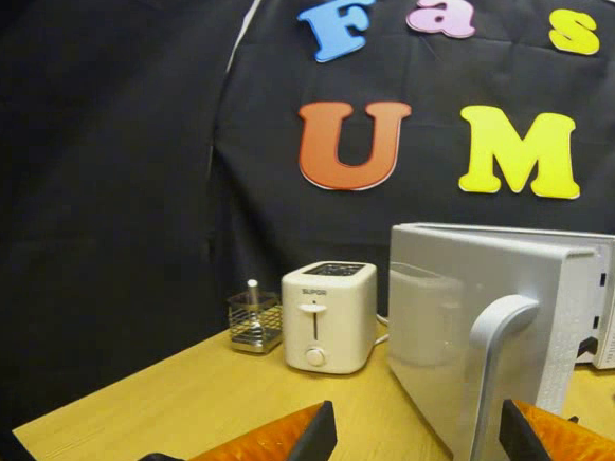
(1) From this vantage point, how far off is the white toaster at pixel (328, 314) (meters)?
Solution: roughly 0.442 meters
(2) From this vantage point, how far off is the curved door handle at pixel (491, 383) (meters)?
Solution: roughly 0.141 meters
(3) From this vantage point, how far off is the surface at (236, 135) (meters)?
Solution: roughly 0.972 meters
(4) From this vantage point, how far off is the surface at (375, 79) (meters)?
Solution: roughly 0.872 meters
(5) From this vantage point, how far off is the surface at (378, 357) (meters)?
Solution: roughly 0.493 meters
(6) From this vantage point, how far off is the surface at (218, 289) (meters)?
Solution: roughly 0.974 meters
